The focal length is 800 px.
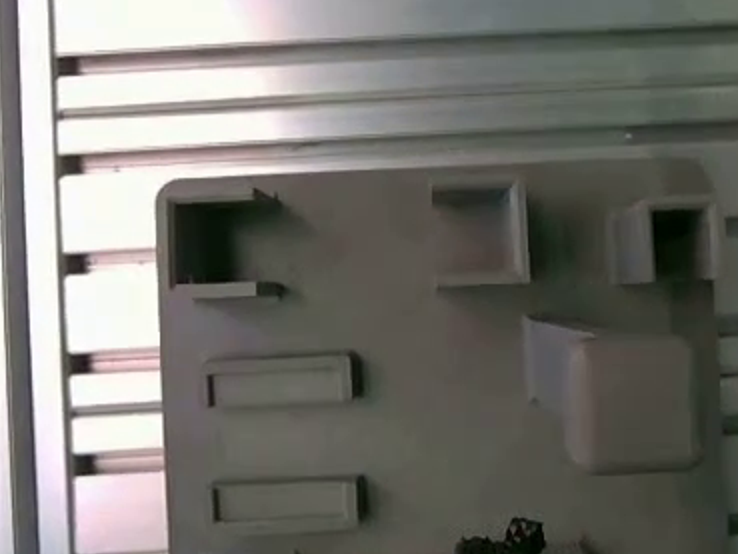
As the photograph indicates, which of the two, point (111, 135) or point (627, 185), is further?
point (111, 135)

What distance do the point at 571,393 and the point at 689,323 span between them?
15.3 cm

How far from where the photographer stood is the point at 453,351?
1.005ft

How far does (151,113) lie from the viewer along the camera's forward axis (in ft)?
1.062

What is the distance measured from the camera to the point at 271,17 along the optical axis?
0.320 meters

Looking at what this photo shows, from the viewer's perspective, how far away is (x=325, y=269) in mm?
311

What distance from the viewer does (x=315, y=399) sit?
30.1cm

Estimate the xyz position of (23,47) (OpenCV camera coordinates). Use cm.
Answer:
(-13.7, -9.2, 32.7)

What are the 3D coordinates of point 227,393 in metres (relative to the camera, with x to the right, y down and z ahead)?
(-0.052, 0.043, 0.304)

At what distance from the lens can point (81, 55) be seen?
326mm

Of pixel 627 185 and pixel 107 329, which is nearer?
pixel 627 185

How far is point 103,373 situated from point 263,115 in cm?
12.0

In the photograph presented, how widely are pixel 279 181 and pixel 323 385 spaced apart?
0.081 metres

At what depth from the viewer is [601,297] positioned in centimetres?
30.3

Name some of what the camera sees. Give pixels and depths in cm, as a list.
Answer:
- fixture block (449, 373): 30.6 cm

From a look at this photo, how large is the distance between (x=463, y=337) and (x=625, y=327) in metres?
0.064

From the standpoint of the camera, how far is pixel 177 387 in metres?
0.315
